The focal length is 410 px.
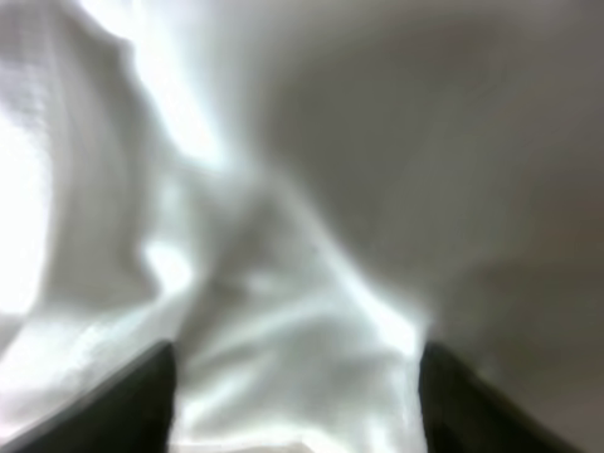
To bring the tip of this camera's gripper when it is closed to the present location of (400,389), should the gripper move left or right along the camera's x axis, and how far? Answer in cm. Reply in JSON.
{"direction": "right", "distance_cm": 3.2}

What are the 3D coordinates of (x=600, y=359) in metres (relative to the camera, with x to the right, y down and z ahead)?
(0.082, 0.036, 0.111)

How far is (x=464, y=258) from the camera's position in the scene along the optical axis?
0.359 ft

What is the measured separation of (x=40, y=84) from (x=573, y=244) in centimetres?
15.1

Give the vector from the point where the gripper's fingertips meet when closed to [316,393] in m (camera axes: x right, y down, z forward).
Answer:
(0.006, 0.019, 0.036)

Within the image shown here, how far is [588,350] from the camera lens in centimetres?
11.1

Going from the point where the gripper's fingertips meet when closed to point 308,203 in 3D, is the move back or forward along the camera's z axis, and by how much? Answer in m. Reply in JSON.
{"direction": "forward", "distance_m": 0.018}

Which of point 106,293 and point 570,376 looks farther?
point 106,293

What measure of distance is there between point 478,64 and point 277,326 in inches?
3.55

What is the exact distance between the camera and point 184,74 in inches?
4.22

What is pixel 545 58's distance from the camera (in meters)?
0.090

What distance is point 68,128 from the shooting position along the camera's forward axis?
0.119 metres

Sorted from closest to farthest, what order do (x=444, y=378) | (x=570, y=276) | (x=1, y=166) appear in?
(x=444, y=378), (x=570, y=276), (x=1, y=166)

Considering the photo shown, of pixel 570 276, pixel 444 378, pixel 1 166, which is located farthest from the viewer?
pixel 1 166

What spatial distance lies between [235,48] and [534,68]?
7.0cm

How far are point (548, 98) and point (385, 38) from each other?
0.040 meters

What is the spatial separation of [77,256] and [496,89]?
0.434 feet

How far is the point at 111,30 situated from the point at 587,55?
0.115 m

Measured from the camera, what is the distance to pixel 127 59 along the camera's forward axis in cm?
10.8

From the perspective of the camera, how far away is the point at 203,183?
11.7cm

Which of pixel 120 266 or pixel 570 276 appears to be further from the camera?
pixel 120 266

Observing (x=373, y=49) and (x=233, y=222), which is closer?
(x=373, y=49)

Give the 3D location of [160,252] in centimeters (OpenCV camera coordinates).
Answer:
(-4.4, 0.8, 12.7)

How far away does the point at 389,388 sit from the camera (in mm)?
128

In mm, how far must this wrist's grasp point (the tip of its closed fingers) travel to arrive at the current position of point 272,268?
35

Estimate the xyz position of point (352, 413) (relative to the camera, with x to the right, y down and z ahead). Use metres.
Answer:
(0.016, 0.060, 0.131)

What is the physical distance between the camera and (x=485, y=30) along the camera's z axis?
3.58 inches
